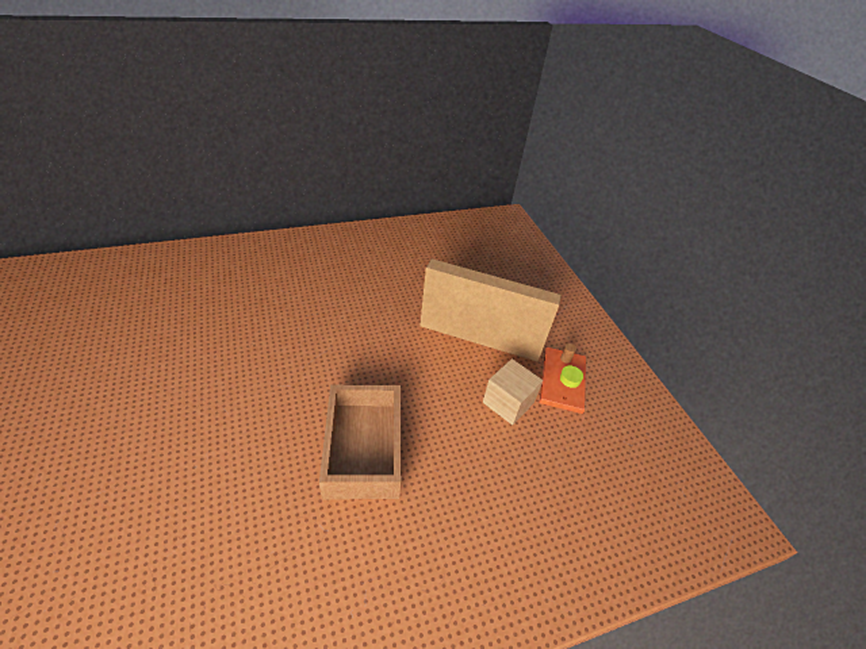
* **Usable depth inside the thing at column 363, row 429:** 3 centimetres
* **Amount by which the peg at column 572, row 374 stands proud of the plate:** 1 centimetre
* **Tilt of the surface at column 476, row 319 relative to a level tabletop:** 90 deg
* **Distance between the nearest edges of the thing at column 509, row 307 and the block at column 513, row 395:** 5 centimetres
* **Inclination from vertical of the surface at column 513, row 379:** 90 deg
